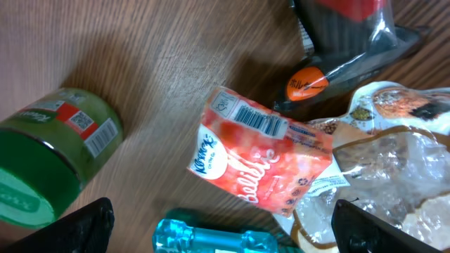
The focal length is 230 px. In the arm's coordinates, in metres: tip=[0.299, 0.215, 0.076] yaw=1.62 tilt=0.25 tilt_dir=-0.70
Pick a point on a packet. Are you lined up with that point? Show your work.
Packet: pixel (261, 157)
Where the gripper would land: (233, 158)
Offset right in the image ≈ 0.015 m
Offset up in the image ≈ 0.002 m
Image right, in the arm's axes = (cos(yaw), sin(yaw)) = (cos(1.62), sin(1.62)) = (-0.049, 0.999)
Image up, in the arm's axes = (-sin(yaw), cos(yaw)) = (-0.999, -0.049)
Move = offset right × image right + offset up × image up = 0.015 × (-0.049, 0.999) + 0.002 × (-0.999, -0.049) = (-0.003, 0.015) m
Goal = tip + move = (0.299, 0.215) + (-0.003, 0.015) = (0.296, 0.230) m
Distance to move = √((-0.003)² + 0.015²) = 0.015 m
Lined up (within 0.02 m)? 0.015 < 0.02, so yes
